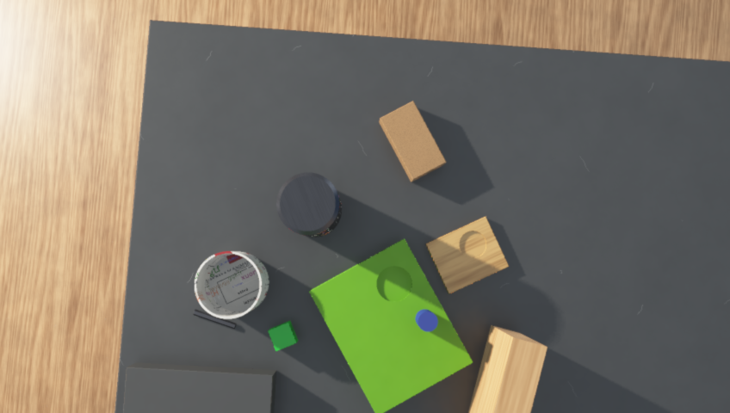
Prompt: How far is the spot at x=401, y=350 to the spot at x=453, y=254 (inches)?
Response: 5.1

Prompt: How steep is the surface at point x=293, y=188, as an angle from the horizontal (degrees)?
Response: 0

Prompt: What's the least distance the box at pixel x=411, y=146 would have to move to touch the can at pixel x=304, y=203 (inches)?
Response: 3.4

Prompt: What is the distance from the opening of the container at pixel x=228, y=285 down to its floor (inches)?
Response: 2.7

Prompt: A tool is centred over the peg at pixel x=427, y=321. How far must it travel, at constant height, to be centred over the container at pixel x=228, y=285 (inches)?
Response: 8.8

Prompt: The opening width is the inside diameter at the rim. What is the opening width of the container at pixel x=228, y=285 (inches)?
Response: 2.7

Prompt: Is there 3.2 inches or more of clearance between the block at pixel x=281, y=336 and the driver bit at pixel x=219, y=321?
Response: no

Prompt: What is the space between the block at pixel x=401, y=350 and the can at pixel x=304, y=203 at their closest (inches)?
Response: 1.9

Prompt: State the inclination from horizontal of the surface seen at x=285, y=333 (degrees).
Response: 0

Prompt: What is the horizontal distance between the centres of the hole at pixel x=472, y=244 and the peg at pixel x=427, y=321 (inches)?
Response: 4.1

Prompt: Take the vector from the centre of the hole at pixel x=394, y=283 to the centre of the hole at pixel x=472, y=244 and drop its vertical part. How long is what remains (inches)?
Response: 4.1

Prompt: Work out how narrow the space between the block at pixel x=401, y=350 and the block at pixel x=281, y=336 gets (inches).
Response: 1.5

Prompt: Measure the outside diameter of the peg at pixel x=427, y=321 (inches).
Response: 0.9

